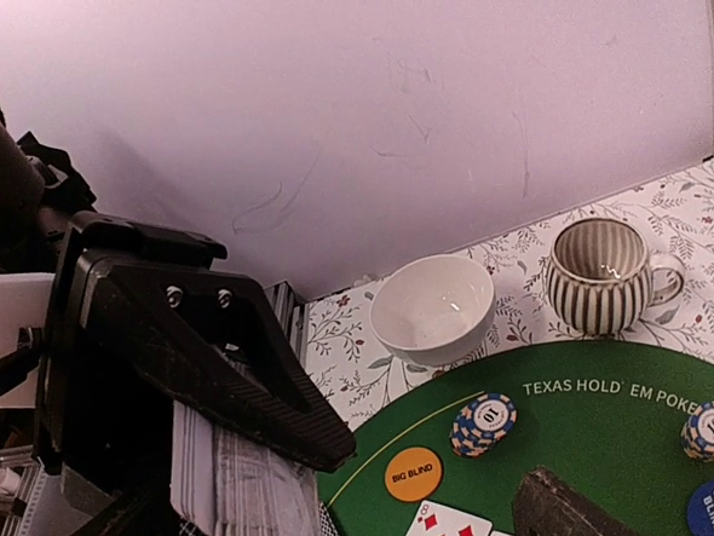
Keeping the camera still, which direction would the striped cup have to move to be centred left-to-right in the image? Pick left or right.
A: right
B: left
B

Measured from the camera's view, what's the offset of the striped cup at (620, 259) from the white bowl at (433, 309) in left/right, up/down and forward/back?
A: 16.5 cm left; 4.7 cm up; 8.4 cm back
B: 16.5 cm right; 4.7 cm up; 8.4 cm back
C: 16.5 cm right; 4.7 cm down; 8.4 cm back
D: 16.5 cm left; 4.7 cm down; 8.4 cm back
B

